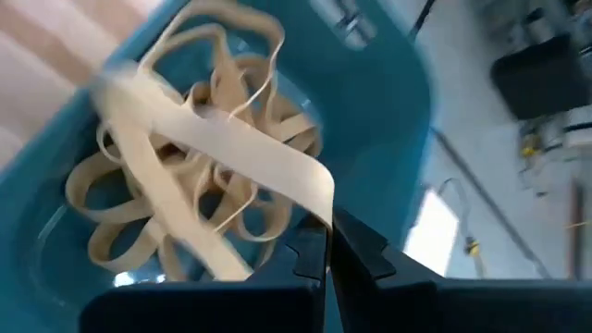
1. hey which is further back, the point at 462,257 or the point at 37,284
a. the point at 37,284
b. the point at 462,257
b
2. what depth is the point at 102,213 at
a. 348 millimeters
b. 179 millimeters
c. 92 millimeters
b
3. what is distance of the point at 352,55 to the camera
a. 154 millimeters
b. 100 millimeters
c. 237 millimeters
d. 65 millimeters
c
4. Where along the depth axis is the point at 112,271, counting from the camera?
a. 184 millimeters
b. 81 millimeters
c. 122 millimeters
a
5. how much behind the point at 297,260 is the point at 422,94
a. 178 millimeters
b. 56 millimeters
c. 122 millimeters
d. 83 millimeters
a
